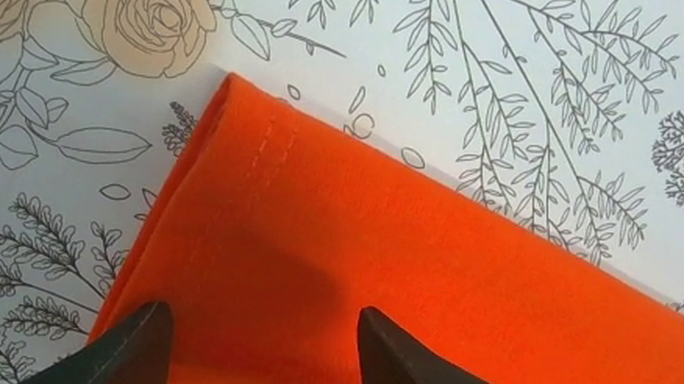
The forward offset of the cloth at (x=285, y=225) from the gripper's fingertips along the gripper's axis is 1.8 cm.
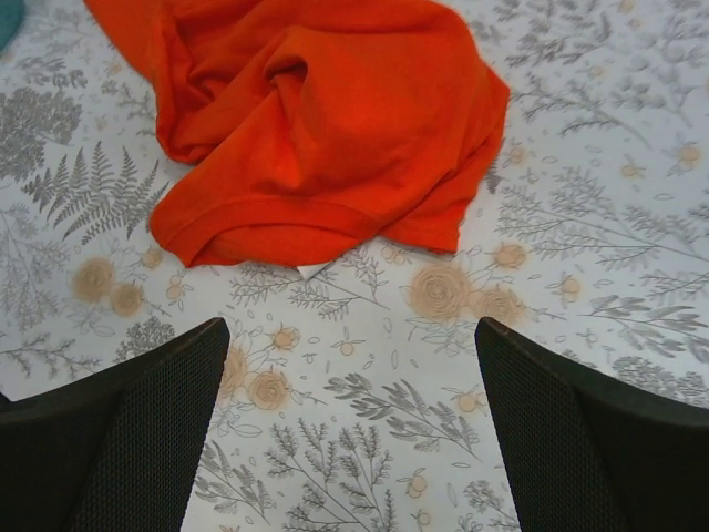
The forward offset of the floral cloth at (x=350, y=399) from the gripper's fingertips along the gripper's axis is 4.4 cm.
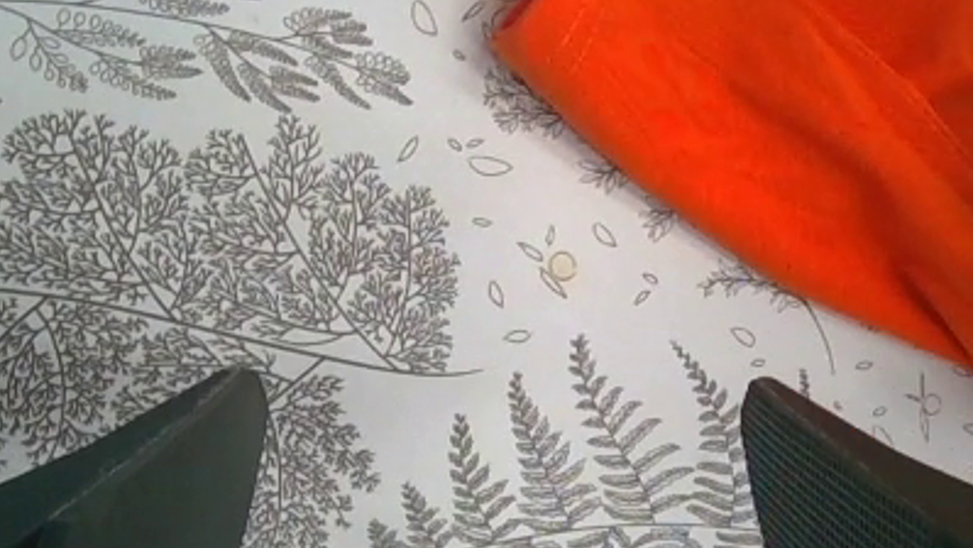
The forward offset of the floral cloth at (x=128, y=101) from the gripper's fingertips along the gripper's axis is 8.1 cm.
